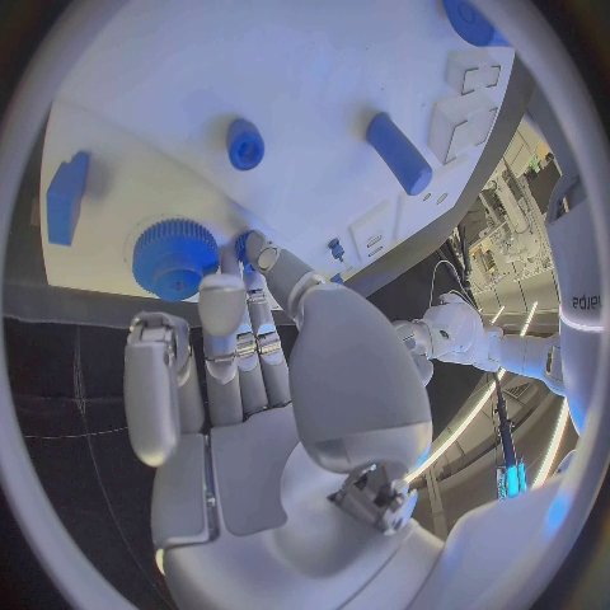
* **range to the surface at (389,182):** 0.13 m
* **depth order the surface at (318,223) vs the surface at (322,154) - farther:** the surface at (318,223)
* **excess range of the surface at (169,235) relative to the surface at (230,122):** 0.03 m
